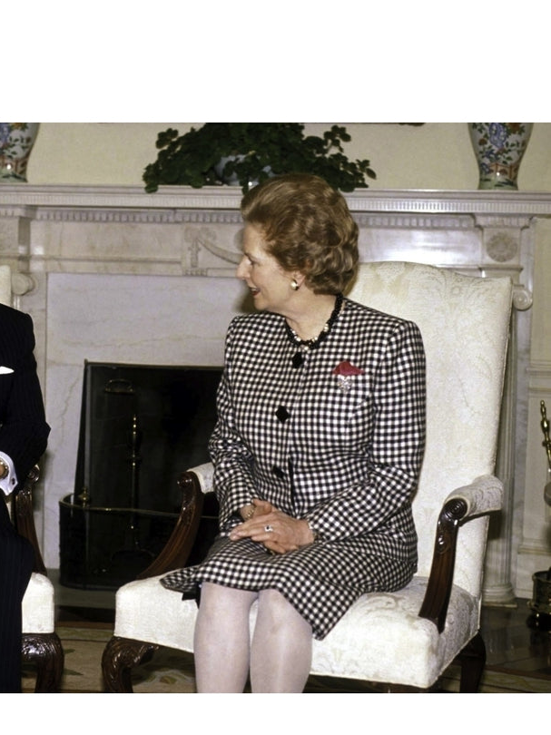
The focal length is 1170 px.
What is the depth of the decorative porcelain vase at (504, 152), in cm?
432.8
